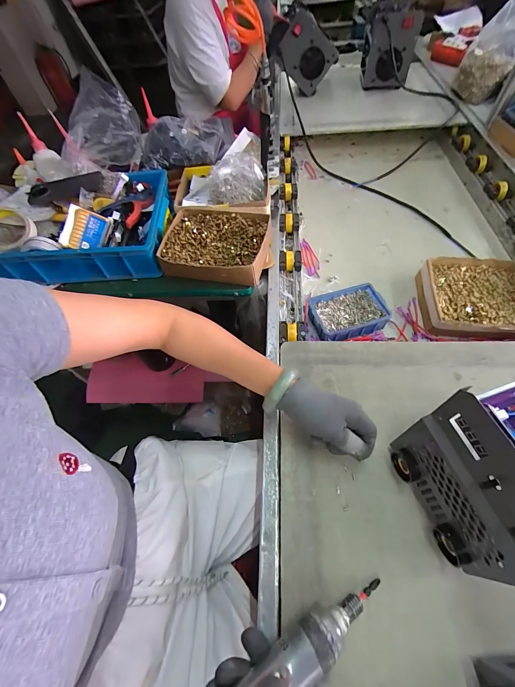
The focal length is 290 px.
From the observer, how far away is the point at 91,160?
29.73 inches

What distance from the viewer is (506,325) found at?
0.538m

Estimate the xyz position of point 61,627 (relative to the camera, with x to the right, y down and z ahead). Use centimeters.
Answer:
(-13.5, 19.5, 19.7)

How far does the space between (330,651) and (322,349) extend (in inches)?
14.46

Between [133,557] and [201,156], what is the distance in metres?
0.844

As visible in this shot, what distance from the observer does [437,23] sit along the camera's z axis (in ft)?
3.748

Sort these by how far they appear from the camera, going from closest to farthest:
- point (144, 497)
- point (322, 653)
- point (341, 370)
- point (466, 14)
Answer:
1. point (322, 653)
2. point (144, 497)
3. point (341, 370)
4. point (466, 14)

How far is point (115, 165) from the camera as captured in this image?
77.6cm

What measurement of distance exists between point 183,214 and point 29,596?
66.1 centimetres

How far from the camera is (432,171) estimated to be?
2.882 feet

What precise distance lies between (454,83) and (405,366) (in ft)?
3.711

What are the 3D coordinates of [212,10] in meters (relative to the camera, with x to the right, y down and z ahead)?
(-0.175, -1.281, 1.104)

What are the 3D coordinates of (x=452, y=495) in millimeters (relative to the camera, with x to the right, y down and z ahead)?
(201, 157, 295)

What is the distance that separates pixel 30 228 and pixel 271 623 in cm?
81.6

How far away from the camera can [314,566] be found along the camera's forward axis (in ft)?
1.116

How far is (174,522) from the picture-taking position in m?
0.391

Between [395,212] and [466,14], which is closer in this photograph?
[395,212]

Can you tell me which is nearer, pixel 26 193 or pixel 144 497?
pixel 144 497

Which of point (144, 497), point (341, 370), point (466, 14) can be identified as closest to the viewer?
point (144, 497)

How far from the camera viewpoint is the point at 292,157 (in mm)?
928

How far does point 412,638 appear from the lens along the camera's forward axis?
1.015ft

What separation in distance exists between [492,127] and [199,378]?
1.145 meters

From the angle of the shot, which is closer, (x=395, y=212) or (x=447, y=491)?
(x=447, y=491)
